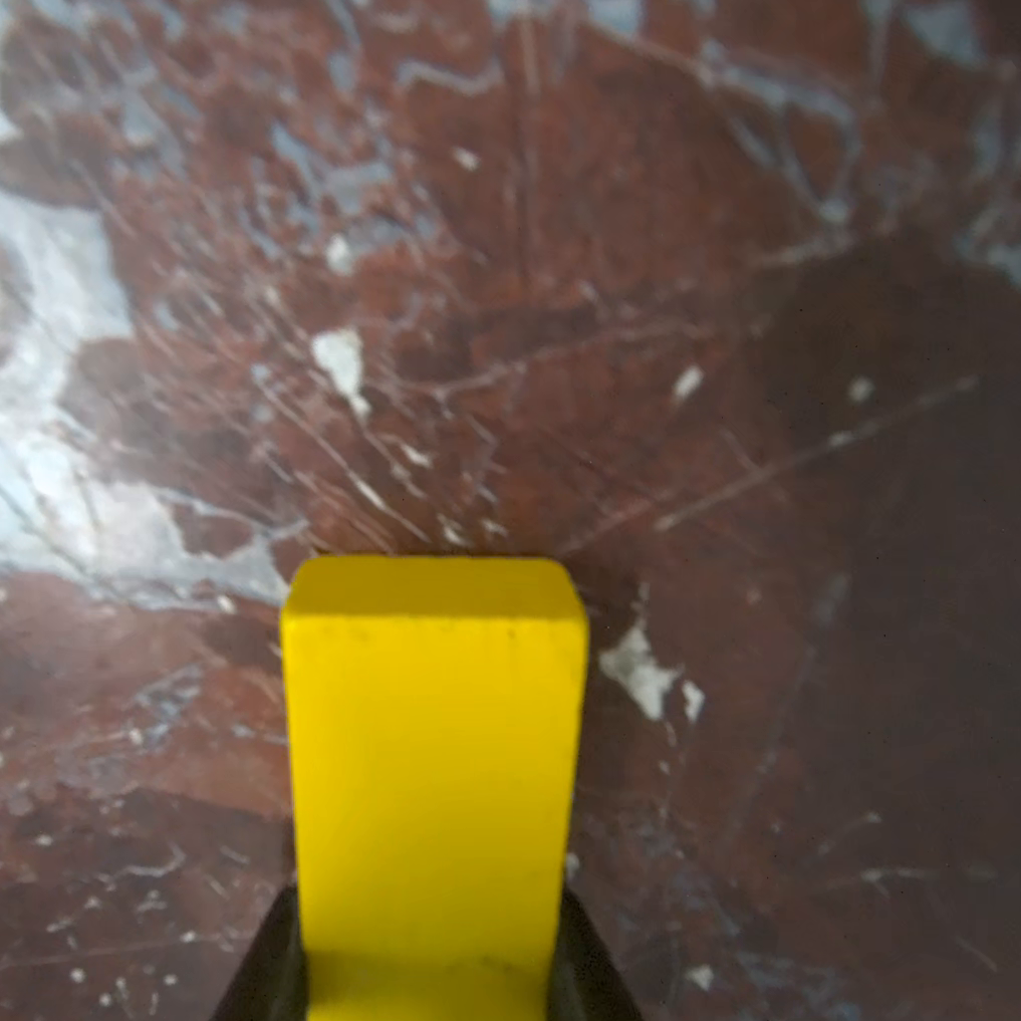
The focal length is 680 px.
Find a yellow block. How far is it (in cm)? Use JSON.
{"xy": [432, 654], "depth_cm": 6.6}
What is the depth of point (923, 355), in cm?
7.1
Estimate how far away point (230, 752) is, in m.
0.087
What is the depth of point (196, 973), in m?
0.101
